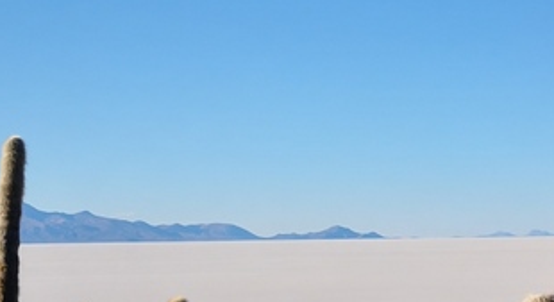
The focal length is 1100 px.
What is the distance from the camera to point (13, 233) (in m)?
8.14

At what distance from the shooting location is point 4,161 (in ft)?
28.0

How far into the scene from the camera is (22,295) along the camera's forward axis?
1442 inches

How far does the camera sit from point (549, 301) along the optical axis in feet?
19.3
